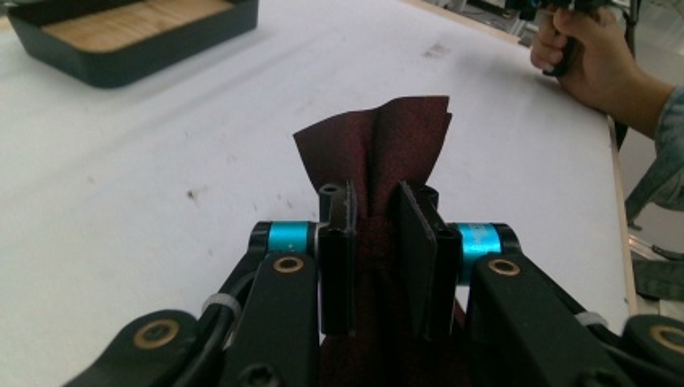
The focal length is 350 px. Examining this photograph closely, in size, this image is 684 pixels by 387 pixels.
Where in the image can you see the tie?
(379, 153)

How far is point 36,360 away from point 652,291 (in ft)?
1.76

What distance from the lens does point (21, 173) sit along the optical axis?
0.651 feet

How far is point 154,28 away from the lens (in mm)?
325

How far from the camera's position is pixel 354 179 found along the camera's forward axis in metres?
0.12

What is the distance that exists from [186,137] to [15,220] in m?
0.10

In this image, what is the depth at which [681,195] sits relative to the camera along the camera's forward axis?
1.137 ft

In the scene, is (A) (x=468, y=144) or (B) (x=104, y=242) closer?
(B) (x=104, y=242)

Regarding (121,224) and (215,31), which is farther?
(215,31)

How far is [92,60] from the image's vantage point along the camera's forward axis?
0.25 meters

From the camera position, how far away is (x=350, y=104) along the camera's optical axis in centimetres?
31.4

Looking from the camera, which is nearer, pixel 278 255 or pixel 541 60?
pixel 278 255

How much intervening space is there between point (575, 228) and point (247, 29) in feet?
1.17

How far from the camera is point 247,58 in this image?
335 mm

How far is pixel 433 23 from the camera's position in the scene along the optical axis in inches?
19.88

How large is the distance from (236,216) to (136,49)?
0.17 m

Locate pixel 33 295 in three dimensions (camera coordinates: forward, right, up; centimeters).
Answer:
(15.5, -13.8, -4.6)

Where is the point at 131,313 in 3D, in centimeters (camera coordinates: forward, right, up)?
(15.8, -9.6, -5.5)
